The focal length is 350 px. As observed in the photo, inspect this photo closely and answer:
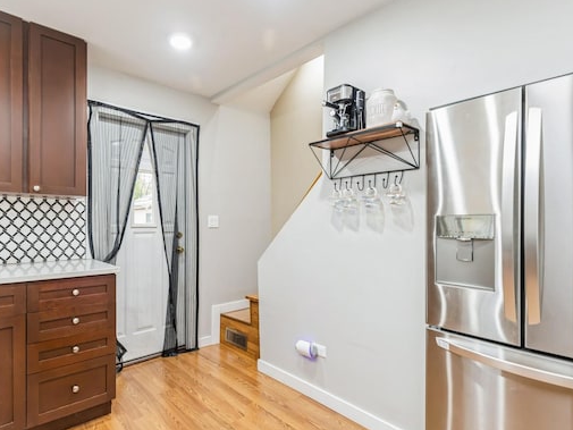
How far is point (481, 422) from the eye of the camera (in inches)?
55.1

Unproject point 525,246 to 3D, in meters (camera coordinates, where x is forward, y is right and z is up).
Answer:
(1.35, 0.87, -0.12)

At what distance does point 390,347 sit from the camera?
2019mm

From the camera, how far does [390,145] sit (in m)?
2.07

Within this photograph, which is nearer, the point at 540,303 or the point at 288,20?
the point at 540,303

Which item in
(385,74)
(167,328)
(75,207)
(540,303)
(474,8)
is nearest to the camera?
(540,303)

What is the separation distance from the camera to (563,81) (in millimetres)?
1285

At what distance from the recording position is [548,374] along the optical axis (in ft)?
4.09

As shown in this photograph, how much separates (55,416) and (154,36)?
2.48 m

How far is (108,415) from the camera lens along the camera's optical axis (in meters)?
2.11

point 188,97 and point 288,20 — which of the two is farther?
point 188,97

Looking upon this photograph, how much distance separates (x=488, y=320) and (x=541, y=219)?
43cm

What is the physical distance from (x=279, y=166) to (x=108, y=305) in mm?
2402

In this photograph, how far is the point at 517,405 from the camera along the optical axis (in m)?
1.32

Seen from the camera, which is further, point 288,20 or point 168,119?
point 168,119

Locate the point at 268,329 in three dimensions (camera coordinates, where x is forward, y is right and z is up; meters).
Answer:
(2.80, -0.15, -0.93)

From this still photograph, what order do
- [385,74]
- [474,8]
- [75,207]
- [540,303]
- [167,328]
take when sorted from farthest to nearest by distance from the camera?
[167,328] > [75,207] > [385,74] > [474,8] > [540,303]

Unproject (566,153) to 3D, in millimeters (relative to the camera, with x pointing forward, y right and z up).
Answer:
(1283, 956, 209)

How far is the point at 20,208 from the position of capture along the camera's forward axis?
229cm

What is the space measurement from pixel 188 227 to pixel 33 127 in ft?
5.02

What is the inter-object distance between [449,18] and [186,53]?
1754mm

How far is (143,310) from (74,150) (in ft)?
4.95

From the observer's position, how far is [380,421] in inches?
80.4
